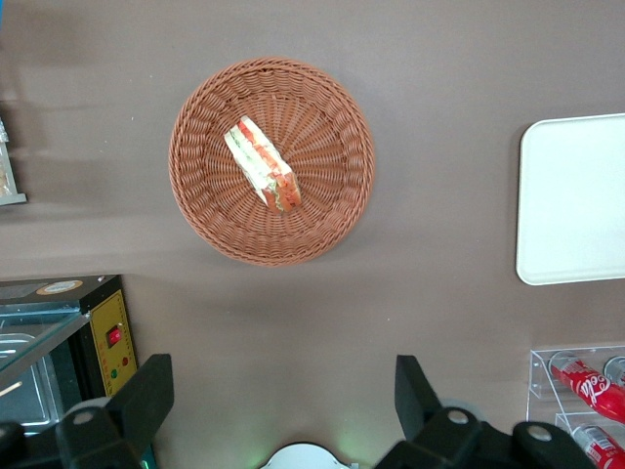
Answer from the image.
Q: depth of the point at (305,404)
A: 69.2 centimeters
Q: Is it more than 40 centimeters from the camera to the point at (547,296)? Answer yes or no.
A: Yes
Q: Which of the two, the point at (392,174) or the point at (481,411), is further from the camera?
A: The point at (481,411)
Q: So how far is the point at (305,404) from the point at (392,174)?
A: 43.8 centimeters
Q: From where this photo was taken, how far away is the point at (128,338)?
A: 63.6 centimeters
